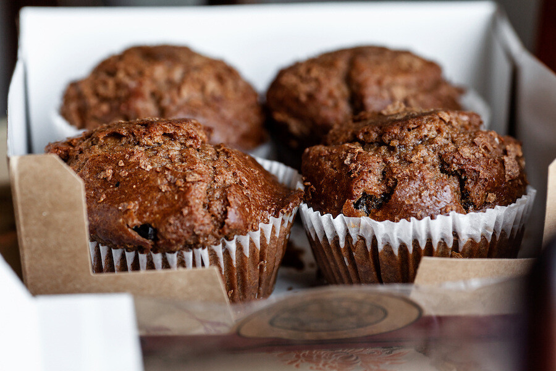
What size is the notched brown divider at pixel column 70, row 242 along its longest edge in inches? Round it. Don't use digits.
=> three inches
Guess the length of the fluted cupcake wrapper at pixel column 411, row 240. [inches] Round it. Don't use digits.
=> three inches
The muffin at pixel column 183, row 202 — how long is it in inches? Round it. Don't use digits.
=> three inches
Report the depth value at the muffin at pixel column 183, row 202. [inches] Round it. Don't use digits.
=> ten inches
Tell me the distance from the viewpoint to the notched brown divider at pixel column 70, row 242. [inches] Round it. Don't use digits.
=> nine inches
